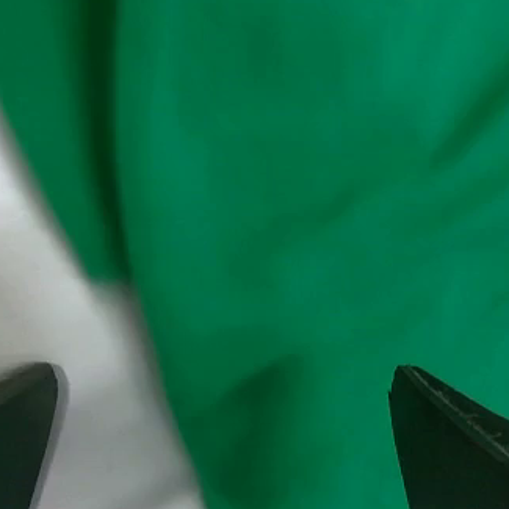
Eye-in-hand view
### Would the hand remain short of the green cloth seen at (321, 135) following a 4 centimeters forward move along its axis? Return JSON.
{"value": true}

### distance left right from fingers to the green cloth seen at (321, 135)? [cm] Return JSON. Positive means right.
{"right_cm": 2.7}

